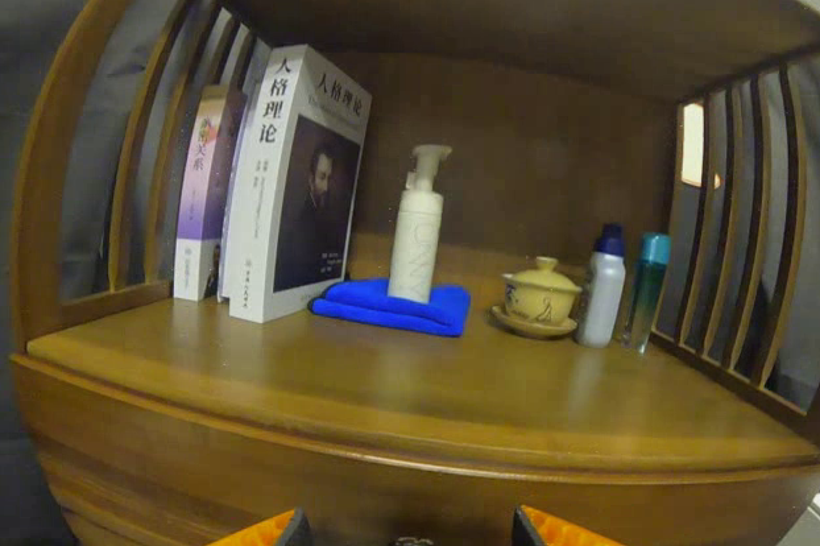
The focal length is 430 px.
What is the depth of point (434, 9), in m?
0.310
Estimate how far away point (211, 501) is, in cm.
19.1
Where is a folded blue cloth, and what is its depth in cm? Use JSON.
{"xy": [393, 306], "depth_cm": 37.2}
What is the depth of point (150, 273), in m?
0.333
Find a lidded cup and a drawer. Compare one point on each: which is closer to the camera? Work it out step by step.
Lidded cup: at (539, 298), depth ≈ 38.6 cm
Drawer: at (174, 488), depth ≈ 19.2 cm
Depths: 19.2 < 38.6
Closer to the camera: drawer
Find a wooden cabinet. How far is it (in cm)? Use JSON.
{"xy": [426, 476], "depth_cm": 17.8}
